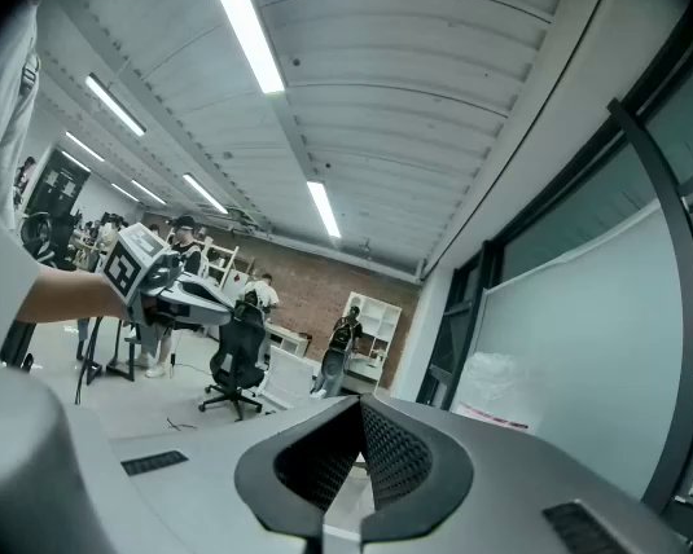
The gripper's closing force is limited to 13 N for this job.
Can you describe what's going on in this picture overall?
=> This is a wide, tilted view of a bright indoor workspace where several people are standing around, with a brick wall and shelving at the back. At the bottom is a dark-edged gripper, and on the left an arm reaches in beside a handheld device carrying a cube with black-and-white square markers. Long ceiling lights run overhead, and there is dark-framed glass on the right.
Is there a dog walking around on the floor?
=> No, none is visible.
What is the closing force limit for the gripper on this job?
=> The gripper's closing force is limited to 13 N.
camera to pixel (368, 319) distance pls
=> approximately 3.63 m
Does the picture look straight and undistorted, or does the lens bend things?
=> The lens bends things noticeably, with a wide fisheye look and curved lines toward the edges.
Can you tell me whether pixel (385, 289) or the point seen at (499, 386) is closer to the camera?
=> the point seen at (499, 386)
